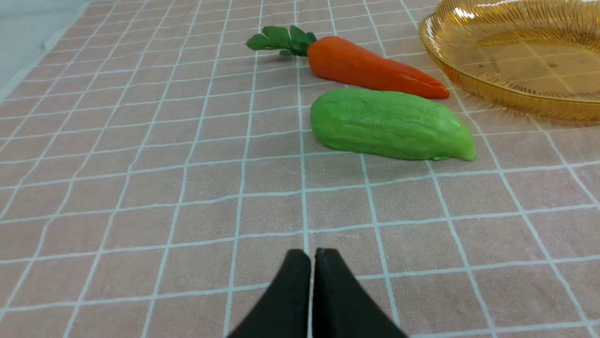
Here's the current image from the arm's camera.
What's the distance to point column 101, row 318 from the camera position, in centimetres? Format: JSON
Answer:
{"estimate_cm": 25.4}
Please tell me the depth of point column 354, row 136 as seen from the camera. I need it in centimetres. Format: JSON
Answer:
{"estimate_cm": 32.7}
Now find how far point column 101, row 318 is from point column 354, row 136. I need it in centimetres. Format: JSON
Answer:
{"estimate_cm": 21.0}
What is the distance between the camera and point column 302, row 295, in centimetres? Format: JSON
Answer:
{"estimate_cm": 9.0}
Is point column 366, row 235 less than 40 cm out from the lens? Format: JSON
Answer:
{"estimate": true}
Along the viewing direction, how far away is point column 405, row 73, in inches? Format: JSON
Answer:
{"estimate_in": 15.0}
